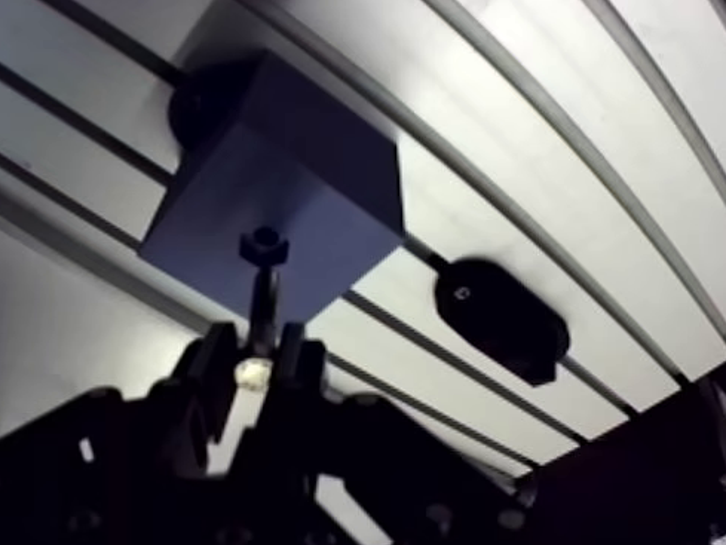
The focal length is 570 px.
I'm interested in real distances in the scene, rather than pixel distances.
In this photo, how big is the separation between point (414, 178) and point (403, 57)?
62 mm

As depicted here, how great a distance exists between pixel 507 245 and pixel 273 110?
0.503ft

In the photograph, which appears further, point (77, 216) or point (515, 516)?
point (77, 216)

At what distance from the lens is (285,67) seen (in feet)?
0.73

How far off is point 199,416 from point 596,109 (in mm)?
215

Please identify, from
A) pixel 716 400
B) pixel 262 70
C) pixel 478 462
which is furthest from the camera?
pixel 716 400

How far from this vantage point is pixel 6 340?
0.34 metres

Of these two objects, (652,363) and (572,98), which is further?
(652,363)

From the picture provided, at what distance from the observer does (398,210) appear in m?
0.22

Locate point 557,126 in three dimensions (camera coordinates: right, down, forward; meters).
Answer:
(0.093, -0.070, 0.256)

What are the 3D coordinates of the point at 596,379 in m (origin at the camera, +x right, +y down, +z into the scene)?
(0.172, 0.078, 0.391)

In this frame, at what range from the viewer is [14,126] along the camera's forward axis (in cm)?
24.4

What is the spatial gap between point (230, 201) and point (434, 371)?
215 millimetres

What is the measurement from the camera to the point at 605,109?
0.24 meters

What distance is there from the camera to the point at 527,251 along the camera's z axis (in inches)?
11.74

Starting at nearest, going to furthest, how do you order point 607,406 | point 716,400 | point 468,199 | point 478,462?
point 468,199 < point 607,406 < point 478,462 < point 716,400

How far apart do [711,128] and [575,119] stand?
7.8 cm

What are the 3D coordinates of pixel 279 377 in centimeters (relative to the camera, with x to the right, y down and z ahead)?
(-2.0, 2.6, 13.7)

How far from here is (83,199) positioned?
27.5 centimetres

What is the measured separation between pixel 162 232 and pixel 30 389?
267 millimetres

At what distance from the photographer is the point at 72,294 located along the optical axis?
12.02 inches

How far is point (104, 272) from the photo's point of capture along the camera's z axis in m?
0.30

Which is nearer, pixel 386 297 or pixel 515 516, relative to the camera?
pixel 515 516
